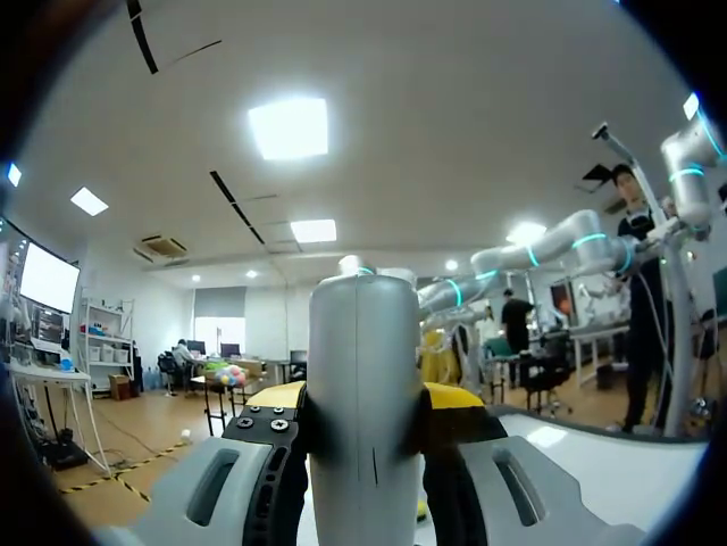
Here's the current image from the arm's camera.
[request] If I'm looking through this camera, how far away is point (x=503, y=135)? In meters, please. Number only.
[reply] 1.69
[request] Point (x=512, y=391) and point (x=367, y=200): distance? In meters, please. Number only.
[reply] 3.30
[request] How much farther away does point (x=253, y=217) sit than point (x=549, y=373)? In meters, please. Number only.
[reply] 1.00
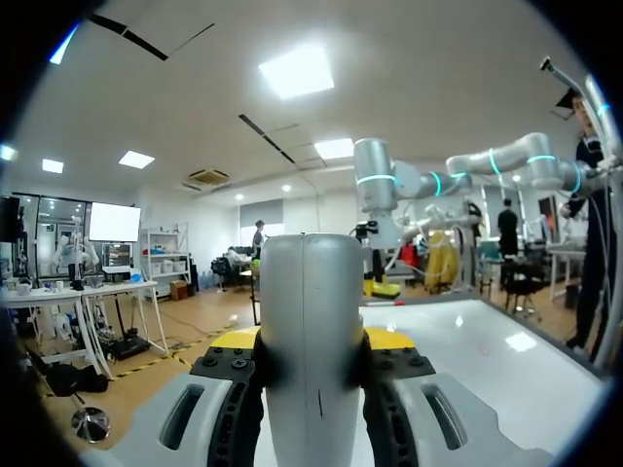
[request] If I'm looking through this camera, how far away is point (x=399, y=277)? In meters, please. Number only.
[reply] 1.51
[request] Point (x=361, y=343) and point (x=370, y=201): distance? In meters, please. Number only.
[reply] 0.42
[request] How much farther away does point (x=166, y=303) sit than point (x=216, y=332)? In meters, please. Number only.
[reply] 0.99
